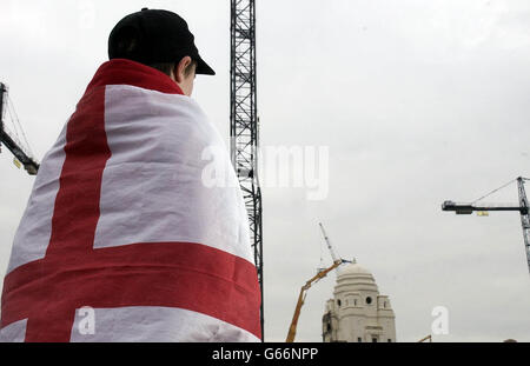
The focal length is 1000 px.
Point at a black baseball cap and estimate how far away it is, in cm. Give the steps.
Pixel: (154, 39)
Endpoints: (112, 31), (214, 72)
Apparent span = √((214 − 112)² + (72 − 31)²) = 110 px
True span ≈ 23.5 cm
Depth = focal length × true span / apparent span = 1000 × 23.5 / 110 = 213.6 cm
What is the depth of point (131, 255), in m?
2.10
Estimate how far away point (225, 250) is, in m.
2.10
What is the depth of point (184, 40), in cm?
212.9
